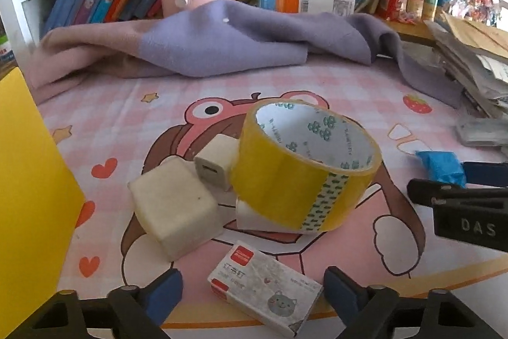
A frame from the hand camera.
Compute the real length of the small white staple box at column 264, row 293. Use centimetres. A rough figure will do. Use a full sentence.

The estimated length of the small white staple box at column 264, row 293 is 5 cm.

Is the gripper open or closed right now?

The gripper is open.

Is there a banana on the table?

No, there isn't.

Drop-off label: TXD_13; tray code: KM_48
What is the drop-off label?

TXD_13

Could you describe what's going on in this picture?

A gripper reaches over a table covered with a pink checked cartoon cloth, with a small white and red box near its jaws. Beyond the box are pale blocks and a roll of yellow tape. A pink and lavender fabric lies across the back, in front of some books and other clutter.

